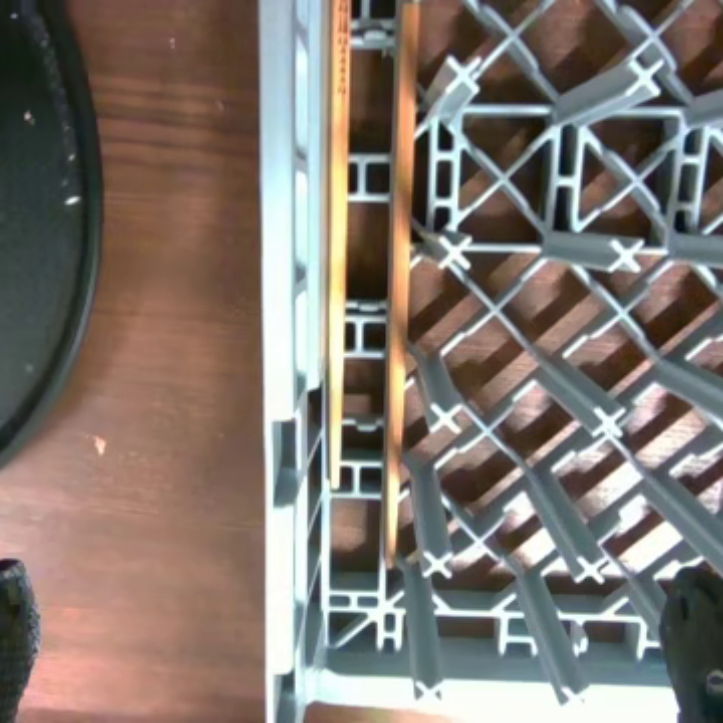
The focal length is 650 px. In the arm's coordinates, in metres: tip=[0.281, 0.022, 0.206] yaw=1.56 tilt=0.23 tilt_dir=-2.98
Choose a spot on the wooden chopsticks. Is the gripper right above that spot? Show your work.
Wooden chopsticks: pixel (400, 362)
Spot straight below the gripper: (359, 350)
Error right in the picture ≈ 0.018 m
Error up in the picture ≈ -0.005 m
Picture right, in the arm's axes = (cos(yaw), sin(yaw)) = (cos(1.56), sin(1.56)) = (0.011, 1.000)
Picture up, in the arm's axes = (-sin(yaw), cos(yaw)) = (-1.000, 0.011)
Move = error right × picture right + error up × picture up = 0.018 × (0.011, 1.000) + (-0.005) × (-1.000, 0.011) = (0.005, 0.018) m
Target = tip + move = (0.281, 0.022) + (0.005, 0.018) = (0.286, 0.040) m
Distance to move = √(0.005² + 0.018²) = 0.019 m
Lined up (within 0.02 m)? 0.019 < 0.02, so yes
